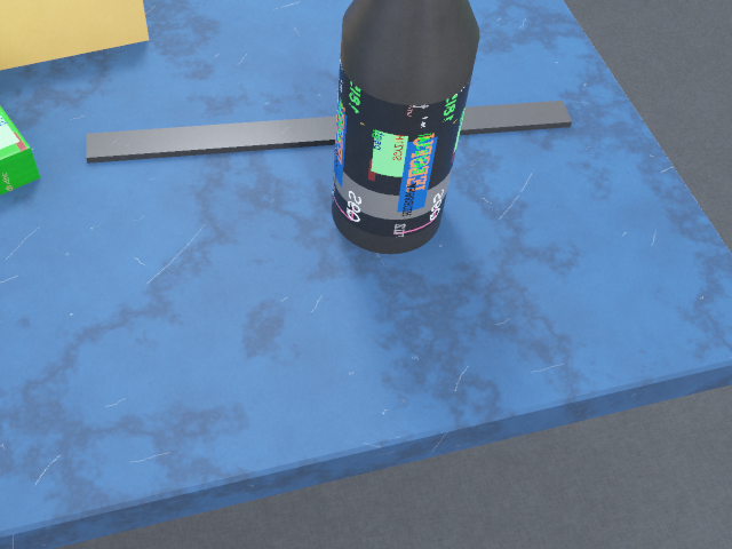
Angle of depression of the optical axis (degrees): 53°
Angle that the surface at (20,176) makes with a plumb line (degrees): 0°
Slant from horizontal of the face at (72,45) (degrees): 90°
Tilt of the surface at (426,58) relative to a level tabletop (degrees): 63°
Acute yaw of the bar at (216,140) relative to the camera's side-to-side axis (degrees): 10°
